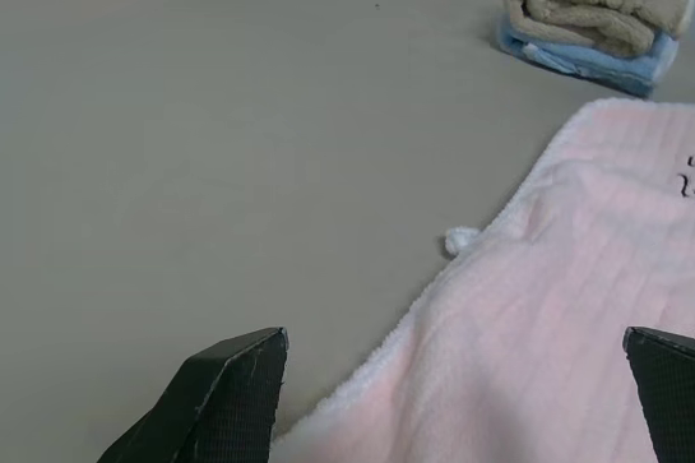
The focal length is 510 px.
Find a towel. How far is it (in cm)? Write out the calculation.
Position in the image: (635, 74)
Edge pixels: (501, 49), (669, 67)
Size in pixels = sqrt((669 - 501)**2 + (67 - 49)**2) = 169 px
Actual size ~ 15.3 cm
Distance = focal length * actual size / size in pixels = 510 * 15.3 / 169 = 46.2 cm
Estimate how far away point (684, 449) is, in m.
0.083
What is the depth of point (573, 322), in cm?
21.2
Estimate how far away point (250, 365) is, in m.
0.085
